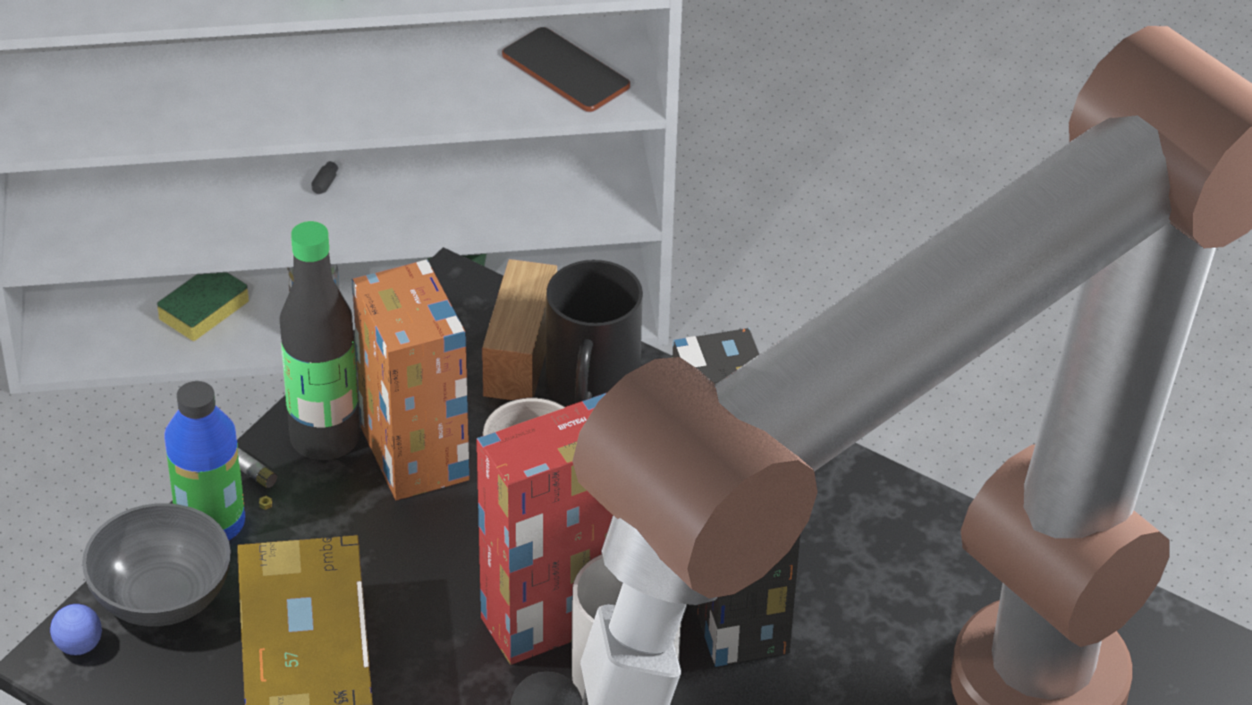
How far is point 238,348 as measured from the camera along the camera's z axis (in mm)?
3711

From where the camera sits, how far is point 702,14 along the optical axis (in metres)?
4.240

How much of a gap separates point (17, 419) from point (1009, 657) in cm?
172.8

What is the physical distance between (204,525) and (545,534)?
12.35 inches

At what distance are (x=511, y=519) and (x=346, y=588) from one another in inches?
6.74

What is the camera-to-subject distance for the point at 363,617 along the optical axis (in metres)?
2.288

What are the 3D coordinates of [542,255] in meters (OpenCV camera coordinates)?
(-0.109, -0.127, 3.846)

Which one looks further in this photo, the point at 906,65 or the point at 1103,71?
the point at 906,65

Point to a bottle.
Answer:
(318,352)

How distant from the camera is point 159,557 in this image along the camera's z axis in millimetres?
2403

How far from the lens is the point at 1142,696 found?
232.6 centimetres

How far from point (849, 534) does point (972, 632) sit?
0.165 meters

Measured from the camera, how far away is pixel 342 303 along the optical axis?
240.3cm

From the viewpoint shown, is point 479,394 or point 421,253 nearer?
point 479,394

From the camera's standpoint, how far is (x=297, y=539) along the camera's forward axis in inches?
95.64

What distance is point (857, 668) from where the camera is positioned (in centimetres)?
234.1

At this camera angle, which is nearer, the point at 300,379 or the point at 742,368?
the point at 742,368

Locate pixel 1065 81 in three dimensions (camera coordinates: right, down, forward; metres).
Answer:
(0.619, -0.381, 4.146)

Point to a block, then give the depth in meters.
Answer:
(517, 332), 2.525 meters
